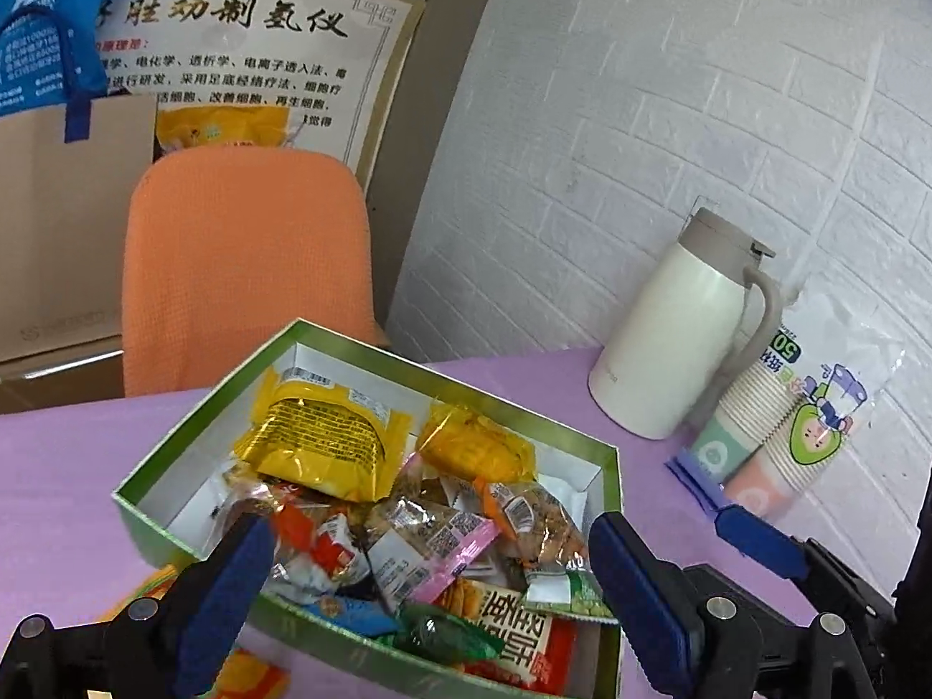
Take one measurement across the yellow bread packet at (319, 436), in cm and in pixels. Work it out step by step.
Real size ~ 9.6 cm
Endpoints: (252, 408), (398, 469)
Size in pixels = sqrt((398 - 252)**2 + (469 - 408)**2) = 158 px
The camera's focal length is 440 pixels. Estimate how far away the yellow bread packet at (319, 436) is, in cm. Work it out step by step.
Distance from the camera = focal length * real size / size in pixels = 440 * 9.6 / 158 = 26.7 cm
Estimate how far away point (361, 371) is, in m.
0.350
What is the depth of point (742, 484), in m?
0.375
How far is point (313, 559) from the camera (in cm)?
21.3
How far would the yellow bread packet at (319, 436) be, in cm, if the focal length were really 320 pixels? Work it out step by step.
Distance from the camera = focal length * real size / size in pixels = 320 * 9.6 / 158 = 19.4 cm
